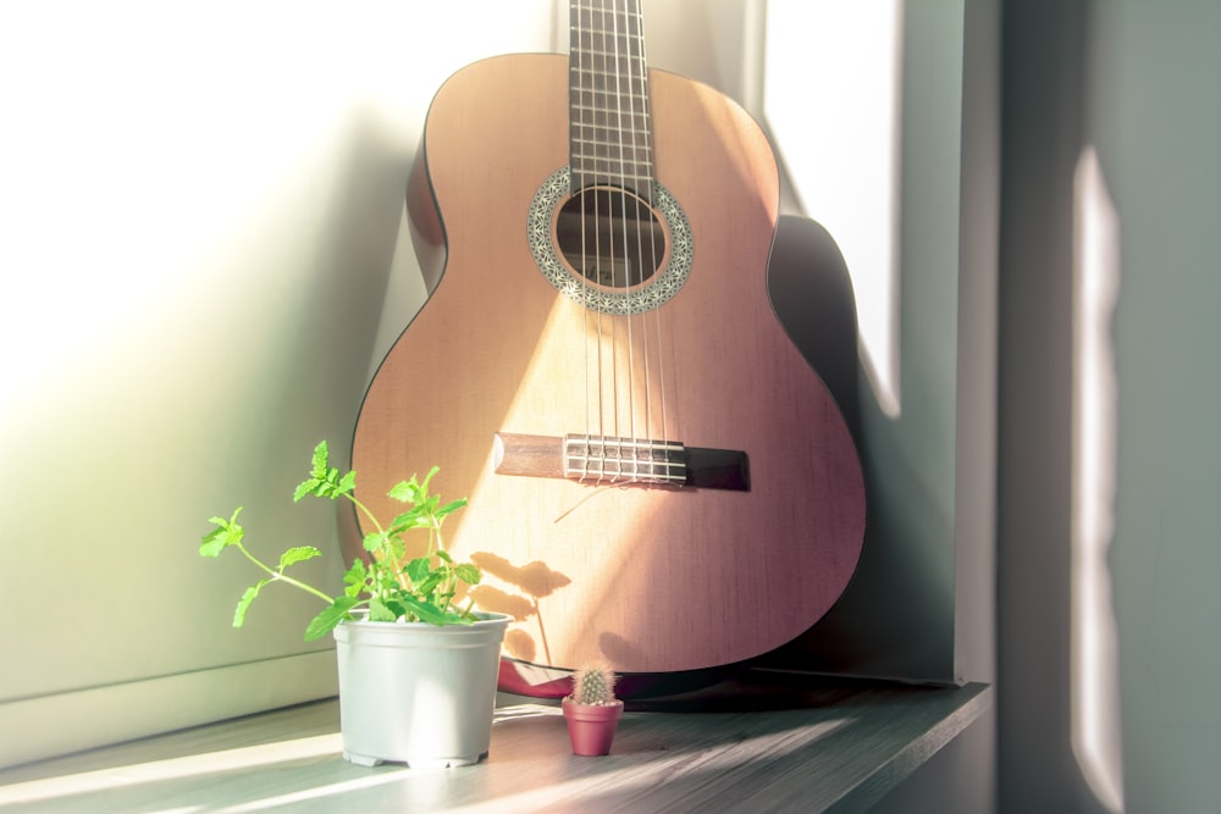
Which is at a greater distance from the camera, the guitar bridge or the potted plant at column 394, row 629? The guitar bridge
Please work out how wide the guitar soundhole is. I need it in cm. 9.1 cm
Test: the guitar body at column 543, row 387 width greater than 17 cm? Yes
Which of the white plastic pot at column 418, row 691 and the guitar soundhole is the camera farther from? The guitar soundhole
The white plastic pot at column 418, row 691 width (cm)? 10.0 cm
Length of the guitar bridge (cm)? 18.3 cm
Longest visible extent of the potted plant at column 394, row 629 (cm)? 21.3 cm
